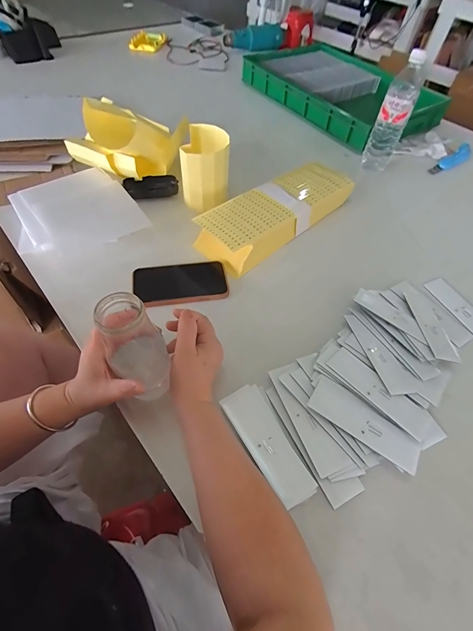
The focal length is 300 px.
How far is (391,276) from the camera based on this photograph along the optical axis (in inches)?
24.56

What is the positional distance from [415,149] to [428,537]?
87.3 centimetres

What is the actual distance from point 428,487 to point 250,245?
1.330 feet

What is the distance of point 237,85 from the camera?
102.6 cm

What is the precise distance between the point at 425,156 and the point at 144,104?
1.11 metres

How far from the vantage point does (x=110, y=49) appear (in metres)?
1.12

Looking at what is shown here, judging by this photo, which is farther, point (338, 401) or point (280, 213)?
point (280, 213)

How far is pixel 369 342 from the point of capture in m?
0.44

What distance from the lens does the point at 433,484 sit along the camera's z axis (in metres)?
0.35

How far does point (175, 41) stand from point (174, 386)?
152.1 centimetres

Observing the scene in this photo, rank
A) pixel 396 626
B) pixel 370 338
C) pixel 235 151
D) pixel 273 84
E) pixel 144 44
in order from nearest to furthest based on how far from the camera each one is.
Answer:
1. pixel 396 626
2. pixel 370 338
3. pixel 235 151
4. pixel 273 84
5. pixel 144 44

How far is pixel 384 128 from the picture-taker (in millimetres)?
674

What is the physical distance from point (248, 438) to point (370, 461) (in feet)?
0.47

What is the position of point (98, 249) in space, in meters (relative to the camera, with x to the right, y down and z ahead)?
(-0.239, -0.115, 0.529)

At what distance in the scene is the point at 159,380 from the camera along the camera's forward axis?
1.232 feet

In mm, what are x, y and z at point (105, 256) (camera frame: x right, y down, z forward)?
(-232, -104, 539)

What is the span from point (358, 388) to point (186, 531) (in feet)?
1.34

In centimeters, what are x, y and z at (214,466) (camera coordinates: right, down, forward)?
(-2.3, 15.7, 31.5)

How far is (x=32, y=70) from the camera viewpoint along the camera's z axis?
1039 mm

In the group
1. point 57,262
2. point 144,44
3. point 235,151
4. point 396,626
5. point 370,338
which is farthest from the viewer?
point 144,44

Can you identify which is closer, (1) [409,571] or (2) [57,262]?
(1) [409,571]

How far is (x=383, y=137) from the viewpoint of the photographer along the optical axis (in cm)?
68.5

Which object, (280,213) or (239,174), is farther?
(239,174)
